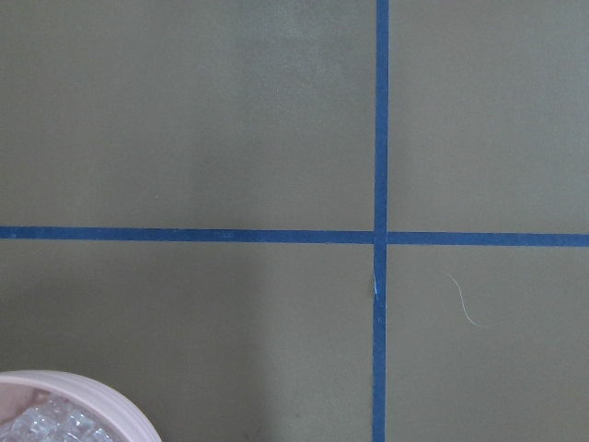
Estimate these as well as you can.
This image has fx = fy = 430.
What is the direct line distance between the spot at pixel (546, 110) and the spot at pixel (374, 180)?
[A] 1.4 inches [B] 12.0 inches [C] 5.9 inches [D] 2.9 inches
C
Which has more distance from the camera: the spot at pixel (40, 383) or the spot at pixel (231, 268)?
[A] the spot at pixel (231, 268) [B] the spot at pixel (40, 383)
A
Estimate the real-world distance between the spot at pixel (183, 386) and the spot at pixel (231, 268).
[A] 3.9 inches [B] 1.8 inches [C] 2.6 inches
A
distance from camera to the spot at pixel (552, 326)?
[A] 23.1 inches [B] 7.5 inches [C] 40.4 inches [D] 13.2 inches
D
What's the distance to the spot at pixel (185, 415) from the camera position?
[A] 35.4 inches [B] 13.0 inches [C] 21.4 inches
B
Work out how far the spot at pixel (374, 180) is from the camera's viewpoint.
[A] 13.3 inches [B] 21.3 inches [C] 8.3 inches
A
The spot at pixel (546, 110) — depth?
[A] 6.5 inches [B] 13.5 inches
B
